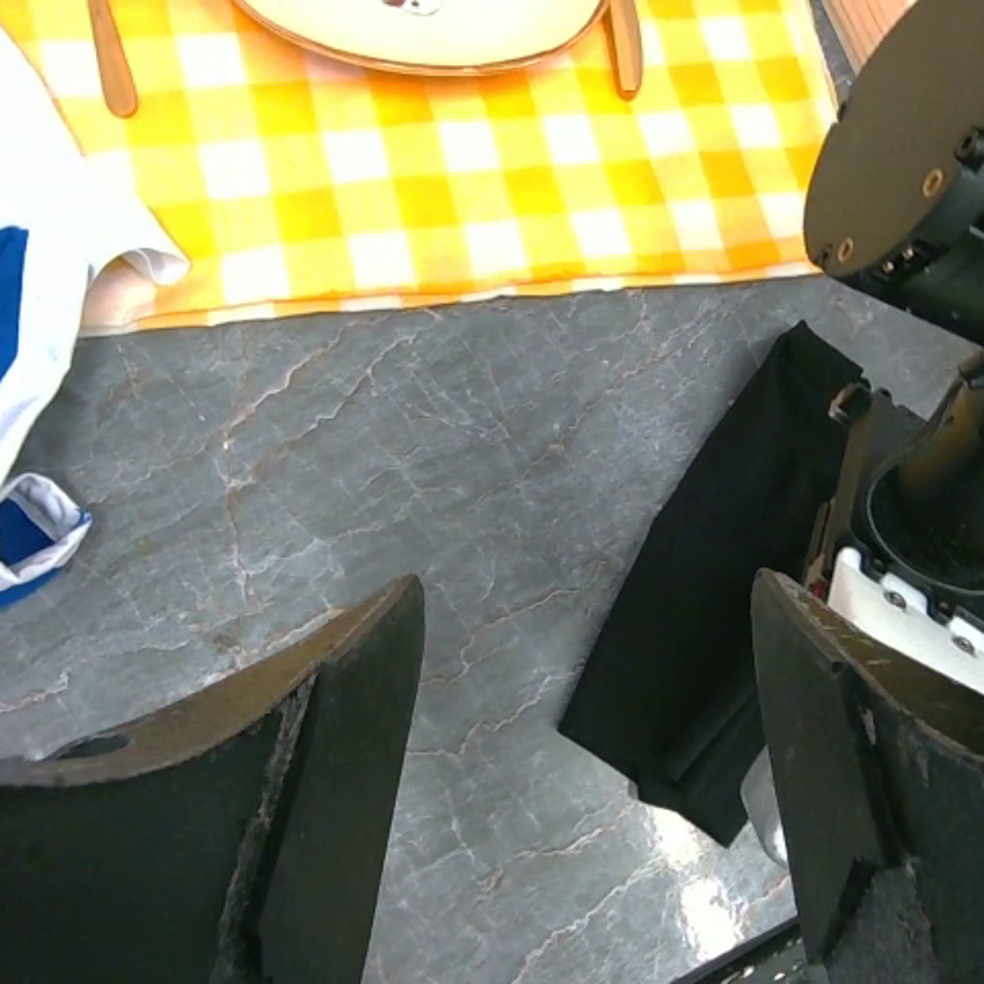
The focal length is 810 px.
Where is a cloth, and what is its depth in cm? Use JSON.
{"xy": [318, 183], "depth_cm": 34.0}
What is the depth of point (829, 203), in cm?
15.2
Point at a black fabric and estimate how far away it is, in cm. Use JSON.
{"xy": [663, 702], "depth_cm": 33.5}
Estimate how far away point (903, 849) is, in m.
0.076
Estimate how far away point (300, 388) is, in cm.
32.6
